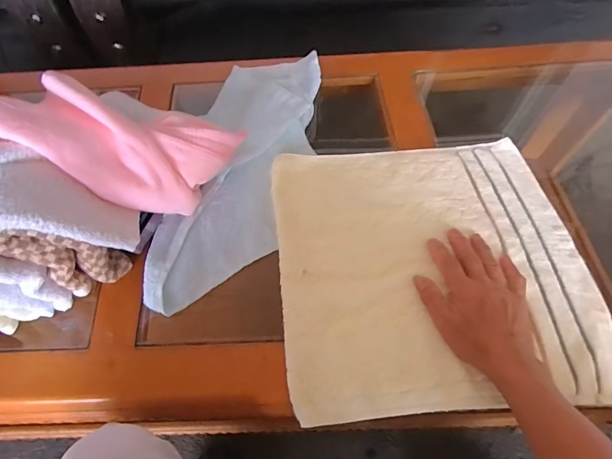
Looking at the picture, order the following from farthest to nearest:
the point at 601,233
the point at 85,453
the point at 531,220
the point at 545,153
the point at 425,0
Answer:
the point at 425,0 > the point at 601,233 > the point at 545,153 > the point at 531,220 > the point at 85,453

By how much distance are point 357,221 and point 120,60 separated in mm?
1000

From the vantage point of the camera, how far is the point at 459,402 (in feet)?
1.273

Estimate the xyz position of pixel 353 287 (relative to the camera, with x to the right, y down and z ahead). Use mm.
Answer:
(55, 68, 453)

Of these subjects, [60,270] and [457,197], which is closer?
[60,270]

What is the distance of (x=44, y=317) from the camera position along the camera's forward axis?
42.2 centimetres

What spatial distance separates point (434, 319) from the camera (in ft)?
1.395

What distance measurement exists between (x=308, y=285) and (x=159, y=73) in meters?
0.476

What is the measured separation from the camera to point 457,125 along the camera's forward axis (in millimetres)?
1182

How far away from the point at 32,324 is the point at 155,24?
1030 millimetres

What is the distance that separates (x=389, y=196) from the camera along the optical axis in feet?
1.689

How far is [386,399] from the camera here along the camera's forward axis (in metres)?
0.391

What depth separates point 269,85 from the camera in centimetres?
62.9

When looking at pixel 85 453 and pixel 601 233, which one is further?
pixel 601 233

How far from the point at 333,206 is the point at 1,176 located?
1.177 ft

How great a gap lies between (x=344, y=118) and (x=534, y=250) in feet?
2.583

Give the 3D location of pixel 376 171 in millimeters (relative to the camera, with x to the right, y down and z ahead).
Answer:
(93, -79, 536)

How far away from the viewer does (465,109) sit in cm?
115.1

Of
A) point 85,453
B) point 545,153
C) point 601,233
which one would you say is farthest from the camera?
point 601,233

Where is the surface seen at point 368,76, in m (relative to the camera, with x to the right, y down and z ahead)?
(0.102, -0.257, 0.665)

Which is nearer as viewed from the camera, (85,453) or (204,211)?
(85,453)

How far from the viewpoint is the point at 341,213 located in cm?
49.4

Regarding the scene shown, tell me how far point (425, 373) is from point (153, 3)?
1.193 metres
